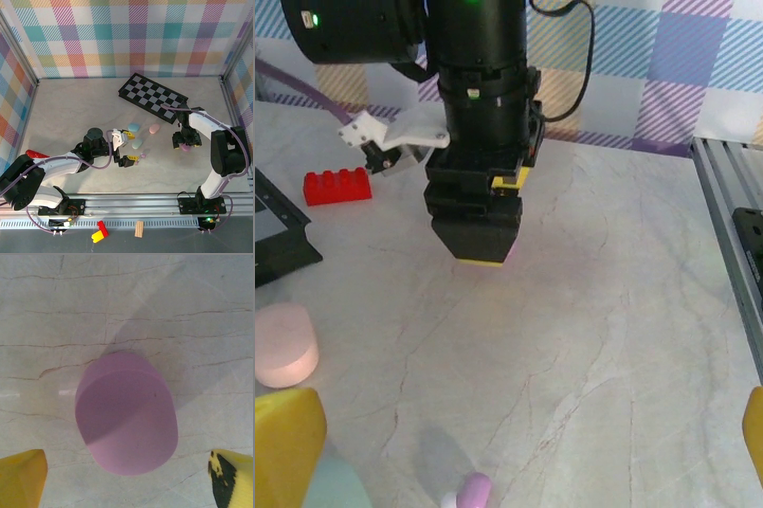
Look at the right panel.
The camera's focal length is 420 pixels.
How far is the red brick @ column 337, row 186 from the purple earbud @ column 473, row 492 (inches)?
13.2 in.

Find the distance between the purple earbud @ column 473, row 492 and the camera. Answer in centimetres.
21.1 cm.

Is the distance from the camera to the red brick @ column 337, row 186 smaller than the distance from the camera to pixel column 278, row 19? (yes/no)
Yes.

